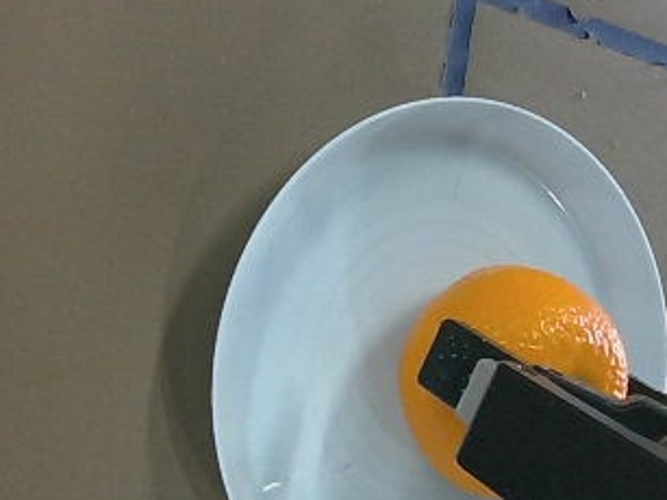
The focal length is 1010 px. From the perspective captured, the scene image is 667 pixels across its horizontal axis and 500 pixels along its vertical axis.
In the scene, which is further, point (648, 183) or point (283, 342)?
point (648, 183)

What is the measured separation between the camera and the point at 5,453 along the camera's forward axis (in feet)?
0.962

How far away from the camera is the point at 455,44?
0.364m

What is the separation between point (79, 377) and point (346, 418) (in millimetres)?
91

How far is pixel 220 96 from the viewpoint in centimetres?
32.2

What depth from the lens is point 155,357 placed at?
31.4 cm

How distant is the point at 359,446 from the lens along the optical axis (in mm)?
346

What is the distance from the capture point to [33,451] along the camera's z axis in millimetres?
297

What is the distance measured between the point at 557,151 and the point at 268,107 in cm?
11.1

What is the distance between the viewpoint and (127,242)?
0.308 metres

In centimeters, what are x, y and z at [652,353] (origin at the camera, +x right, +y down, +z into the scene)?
(12.5, 4.1, 39.2)

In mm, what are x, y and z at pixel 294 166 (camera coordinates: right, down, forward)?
(-13, -28, 335)

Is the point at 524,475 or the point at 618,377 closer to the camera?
the point at 524,475

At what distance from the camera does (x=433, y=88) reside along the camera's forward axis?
0.360m

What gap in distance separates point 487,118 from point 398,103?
3.2cm

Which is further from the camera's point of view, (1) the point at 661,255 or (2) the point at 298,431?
(1) the point at 661,255

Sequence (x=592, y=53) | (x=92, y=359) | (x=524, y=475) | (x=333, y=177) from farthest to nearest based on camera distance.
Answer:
1. (x=592, y=53)
2. (x=333, y=177)
3. (x=92, y=359)
4. (x=524, y=475)

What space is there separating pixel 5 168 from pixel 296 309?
0.330 ft

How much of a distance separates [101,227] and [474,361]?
11.8cm

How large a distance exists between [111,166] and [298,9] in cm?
8.2

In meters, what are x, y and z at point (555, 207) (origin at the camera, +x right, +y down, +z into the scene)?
(0.084, -0.016, 0.382)

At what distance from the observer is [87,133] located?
303 mm

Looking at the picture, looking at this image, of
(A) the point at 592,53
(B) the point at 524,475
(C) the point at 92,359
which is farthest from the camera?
(A) the point at 592,53
